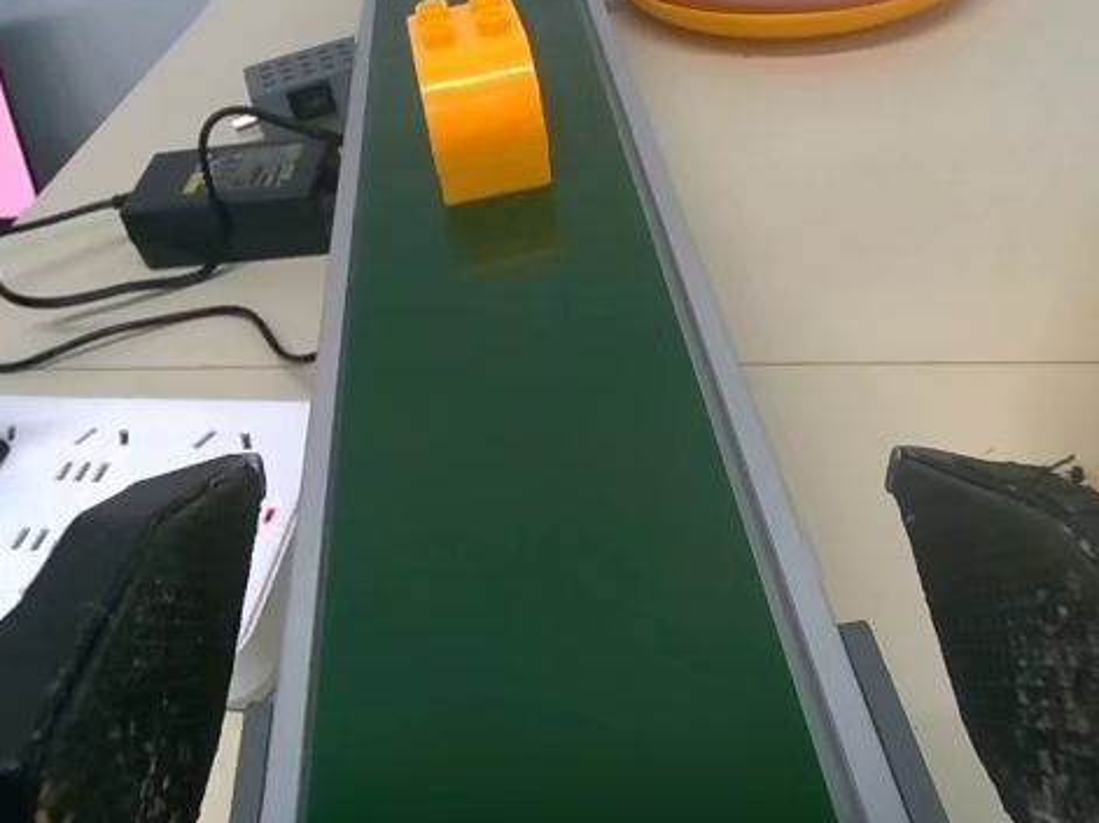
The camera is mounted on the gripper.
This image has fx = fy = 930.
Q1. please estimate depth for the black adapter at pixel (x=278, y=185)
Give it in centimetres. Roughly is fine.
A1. About 38 cm.

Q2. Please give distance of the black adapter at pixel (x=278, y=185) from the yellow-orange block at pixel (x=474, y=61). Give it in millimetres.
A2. About 152 mm.

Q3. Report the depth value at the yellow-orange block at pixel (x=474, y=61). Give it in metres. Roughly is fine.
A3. About 0.26 m.

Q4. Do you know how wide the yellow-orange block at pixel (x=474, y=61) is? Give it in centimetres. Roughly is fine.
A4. About 3 cm.

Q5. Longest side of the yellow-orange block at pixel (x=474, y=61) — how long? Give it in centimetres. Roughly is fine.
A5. About 6 cm.

